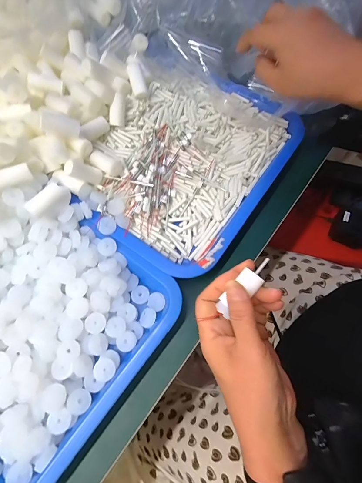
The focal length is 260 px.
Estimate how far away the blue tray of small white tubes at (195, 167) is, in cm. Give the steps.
Edges: (234, 83), (133, 252)
Physical size ≈ 26.5 cm
Size in the image = √((234 − 133)² + (252 − 83)²) = 197 px
Distance from the camera = focal length × physical size ÷ size in the image = 260 × 26.5 ÷ 197 = 35.0 cm
